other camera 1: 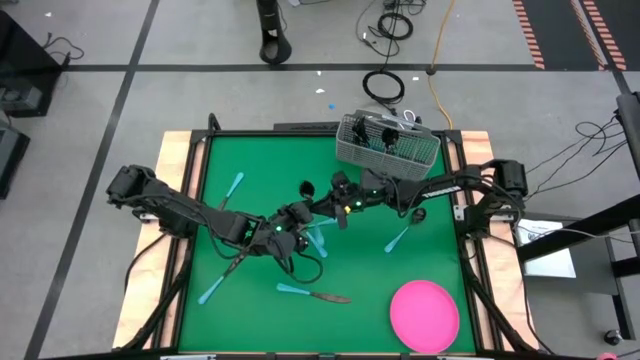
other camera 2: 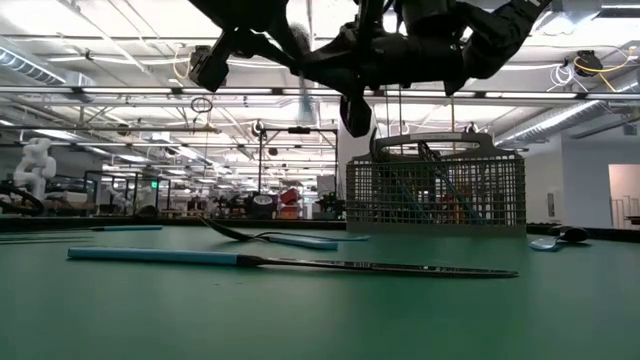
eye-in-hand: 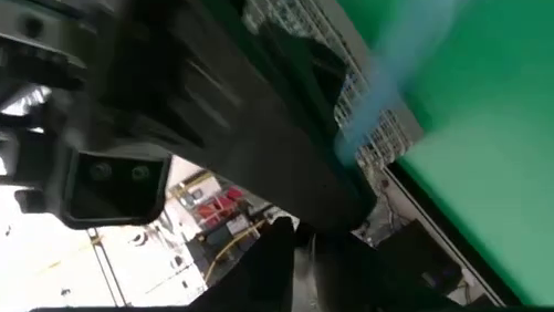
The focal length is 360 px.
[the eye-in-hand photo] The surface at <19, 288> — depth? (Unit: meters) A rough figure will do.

2.9

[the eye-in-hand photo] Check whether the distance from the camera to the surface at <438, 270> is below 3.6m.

yes

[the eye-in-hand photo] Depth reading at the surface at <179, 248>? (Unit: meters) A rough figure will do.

3.1

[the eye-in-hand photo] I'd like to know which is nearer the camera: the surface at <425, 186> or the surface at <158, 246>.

surface at <425, 186>

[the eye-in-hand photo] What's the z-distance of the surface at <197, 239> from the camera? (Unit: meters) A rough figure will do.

3.0

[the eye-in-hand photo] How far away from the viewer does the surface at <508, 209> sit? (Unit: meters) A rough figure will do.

0.3

